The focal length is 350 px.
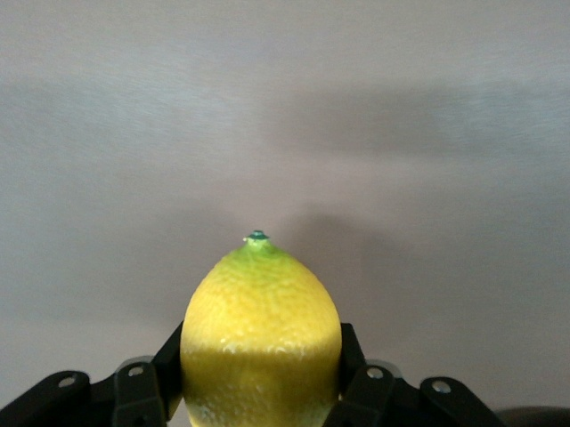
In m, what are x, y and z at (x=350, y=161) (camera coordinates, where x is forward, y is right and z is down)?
(0.181, 0.033, -0.029)

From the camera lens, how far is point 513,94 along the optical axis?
0.166 metres

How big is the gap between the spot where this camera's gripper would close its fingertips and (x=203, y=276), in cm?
6.3

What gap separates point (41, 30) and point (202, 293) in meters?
0.160

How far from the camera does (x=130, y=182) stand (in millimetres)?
192

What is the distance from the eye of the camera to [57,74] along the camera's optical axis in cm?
17.8

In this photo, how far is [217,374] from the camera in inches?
4.30

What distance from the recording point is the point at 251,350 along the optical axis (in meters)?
0.108

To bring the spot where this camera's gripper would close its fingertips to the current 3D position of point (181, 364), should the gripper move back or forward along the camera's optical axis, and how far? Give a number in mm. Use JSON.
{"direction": "back", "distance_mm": 41}

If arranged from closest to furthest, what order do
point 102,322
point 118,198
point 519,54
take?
point 519,54 < point 118,198 < point 102,322

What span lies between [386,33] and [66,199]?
0.636 feet

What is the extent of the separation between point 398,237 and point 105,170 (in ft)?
0.548

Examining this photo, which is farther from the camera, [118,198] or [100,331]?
[100,331]

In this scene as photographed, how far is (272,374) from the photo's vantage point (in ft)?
0.352

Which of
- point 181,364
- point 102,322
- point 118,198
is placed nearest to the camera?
point 181,364

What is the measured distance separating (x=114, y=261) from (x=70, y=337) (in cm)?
6.8

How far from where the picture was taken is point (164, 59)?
0.172 meters

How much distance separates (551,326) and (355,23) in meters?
0.202

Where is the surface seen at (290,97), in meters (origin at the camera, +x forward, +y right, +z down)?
(0.174, 0.002, -0.060)

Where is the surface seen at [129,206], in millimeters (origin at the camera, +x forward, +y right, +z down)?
(196, -90, -6)

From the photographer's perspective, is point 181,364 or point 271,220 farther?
point 271,220

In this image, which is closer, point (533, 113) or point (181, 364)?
point (181, 364)

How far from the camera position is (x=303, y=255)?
0.649 feet

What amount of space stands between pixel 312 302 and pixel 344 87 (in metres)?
0.109

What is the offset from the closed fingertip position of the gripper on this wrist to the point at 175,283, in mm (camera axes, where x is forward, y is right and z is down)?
(44, -57, -22)

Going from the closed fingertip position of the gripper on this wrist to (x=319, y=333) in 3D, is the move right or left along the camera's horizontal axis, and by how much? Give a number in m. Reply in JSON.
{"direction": "right", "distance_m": 0.021}

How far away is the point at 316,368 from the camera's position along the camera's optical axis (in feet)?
0.369
